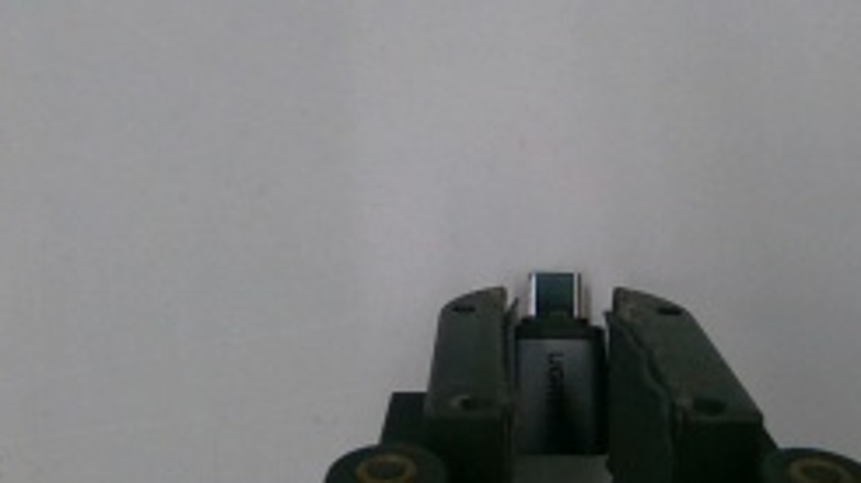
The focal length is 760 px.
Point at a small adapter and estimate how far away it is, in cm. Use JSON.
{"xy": [558, 337], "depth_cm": 8.9}
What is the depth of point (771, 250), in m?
0.117
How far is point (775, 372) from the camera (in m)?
0.113
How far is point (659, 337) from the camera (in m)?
0.083
